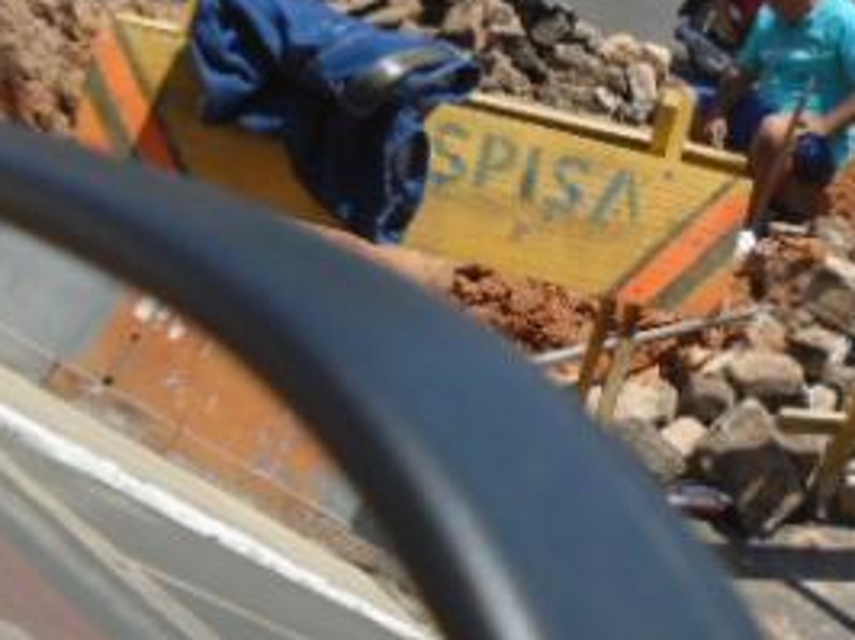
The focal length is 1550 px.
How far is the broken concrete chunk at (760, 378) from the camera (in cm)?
489.1
